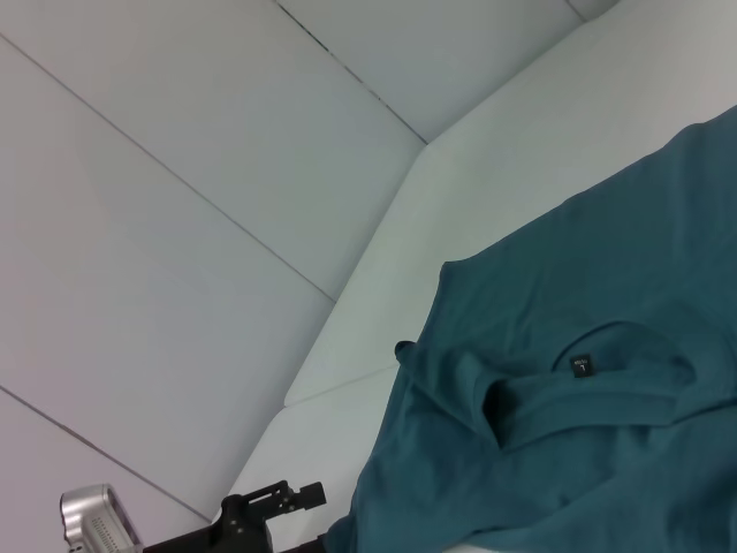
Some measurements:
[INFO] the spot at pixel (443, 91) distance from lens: 48.7 inches
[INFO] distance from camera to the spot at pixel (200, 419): 39.9 inches
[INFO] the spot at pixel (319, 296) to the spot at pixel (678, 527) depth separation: 31.8 inches
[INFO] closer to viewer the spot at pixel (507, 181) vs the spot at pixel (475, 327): the spot at pixel (475, 327)
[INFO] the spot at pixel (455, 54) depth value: 46.1 inches
